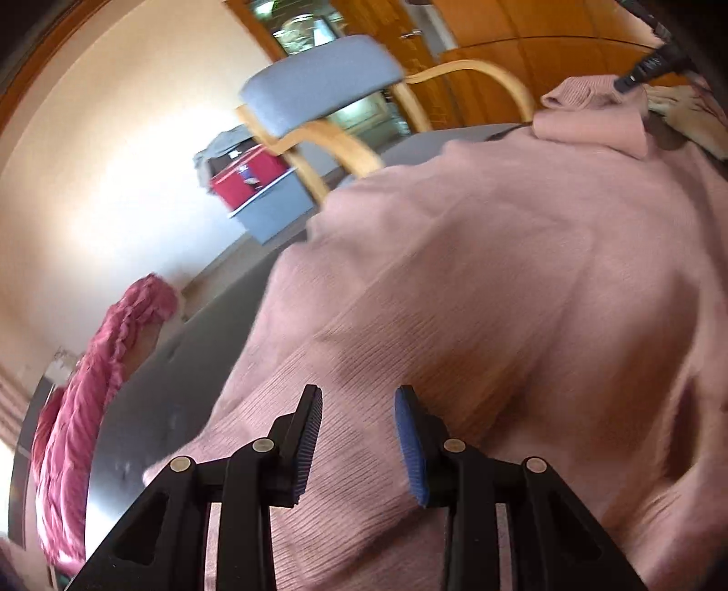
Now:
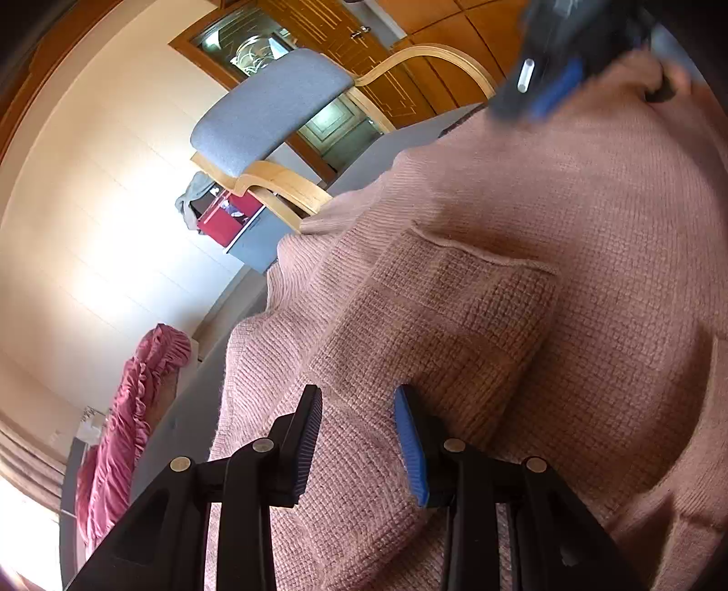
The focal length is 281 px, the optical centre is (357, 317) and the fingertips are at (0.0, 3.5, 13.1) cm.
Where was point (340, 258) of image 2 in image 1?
[393, 214]
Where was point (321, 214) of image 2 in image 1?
[373, 178]
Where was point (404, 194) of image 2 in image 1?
[456, 174]
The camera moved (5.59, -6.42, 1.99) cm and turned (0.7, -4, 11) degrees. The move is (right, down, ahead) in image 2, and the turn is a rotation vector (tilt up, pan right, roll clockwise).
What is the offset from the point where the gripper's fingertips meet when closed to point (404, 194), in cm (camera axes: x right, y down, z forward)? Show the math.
Same point in image 1: (456, 174)
Lens distortion: too large to triangulate
Depth ≈ 22.6 cm
Right of the camera ≈ 4.1 cm
Down from the camera ≈ -10.7 cm
From the fingertips = (right, down, depth) - fingertips = (4.1, -10.7, 22.6) - (0.0, 3.5, 13.1) = (4.1, -14.2, 9.5) cm
If I closed now, would that point be between the fingertips? no
